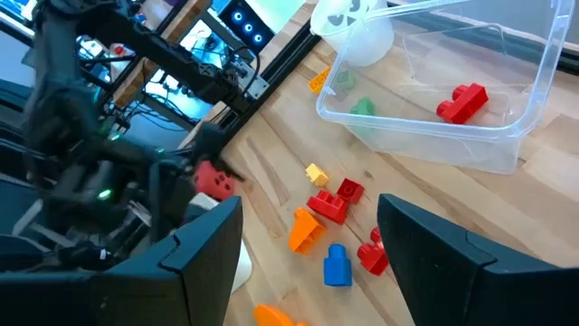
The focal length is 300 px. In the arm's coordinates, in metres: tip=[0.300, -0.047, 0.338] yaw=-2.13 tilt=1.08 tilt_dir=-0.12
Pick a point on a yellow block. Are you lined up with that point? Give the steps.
Yellow block: at (314, 172)
Going straight down, the gripper lands at: (481, 304)
Gap right in the image ≈ -0.193 m
Gap up in the image ≈ 0.227 m
Image right, in the arm's axes = (cos(yaw), sin(yaw)) = (cos(-2.13), sin(-2.13)) = (-0.531, -0.848)
Image up, in the arm's axes = (-sin(yaw), cos(yaw)) = (0.848, -0.531)
Move = gap right × image right + gap up × image up = -0.193 × (-0.531, -0.848) + 0.227 × (0.848, -0.531) = (0.295, 0.043) m
Target = tip + move = (0.300, -0.047) + (0.295, 0.043) = (0.595, -0.004) m
Length of the move = √(0.295² + 0.043²) = 0.298 m
Lined up (within 0.02 m)? 0.298 ≥ 0.02, so no
